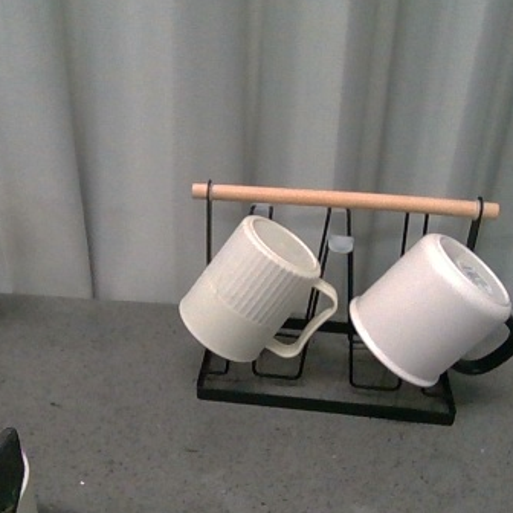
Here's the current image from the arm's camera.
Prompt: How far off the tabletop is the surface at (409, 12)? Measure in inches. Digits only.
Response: 11.7

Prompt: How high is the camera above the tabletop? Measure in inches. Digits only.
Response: 13.8

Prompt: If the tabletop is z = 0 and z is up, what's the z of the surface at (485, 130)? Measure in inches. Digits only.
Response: 7.8

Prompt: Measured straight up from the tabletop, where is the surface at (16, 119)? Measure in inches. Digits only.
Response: 8.1

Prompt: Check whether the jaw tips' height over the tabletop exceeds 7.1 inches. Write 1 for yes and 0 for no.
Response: 1.

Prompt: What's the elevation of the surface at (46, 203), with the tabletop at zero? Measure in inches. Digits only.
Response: 4.6

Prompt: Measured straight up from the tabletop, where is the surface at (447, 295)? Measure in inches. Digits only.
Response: 5.4

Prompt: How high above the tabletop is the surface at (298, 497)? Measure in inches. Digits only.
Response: 0.0

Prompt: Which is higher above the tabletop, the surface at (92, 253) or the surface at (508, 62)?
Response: surface at (508, 62)

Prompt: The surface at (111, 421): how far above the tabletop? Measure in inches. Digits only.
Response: 0.0

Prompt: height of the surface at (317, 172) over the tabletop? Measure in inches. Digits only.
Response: 6.1

